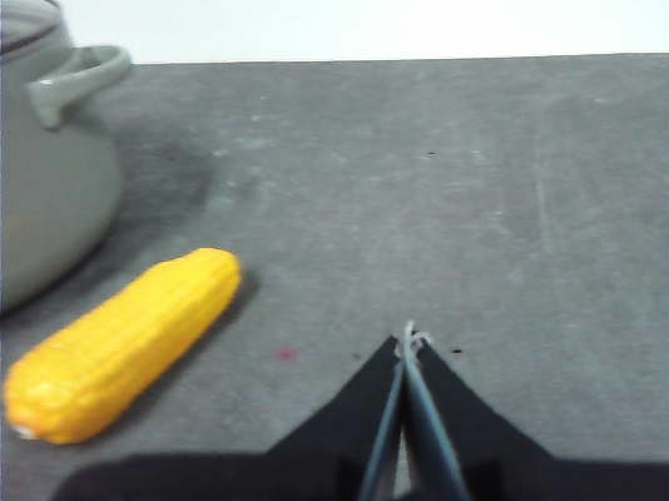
Say the depth of the pot at pixel <63, 178>.

12.3 inches

Range to the corn at pixel <79, 378>?

9.3 inches

Give your best guess for how wide the corn at pixel <79, 378> is.

1.7 inches

Find the distance between the lid at pixel <43, 11> and the camera.

14.0 inches

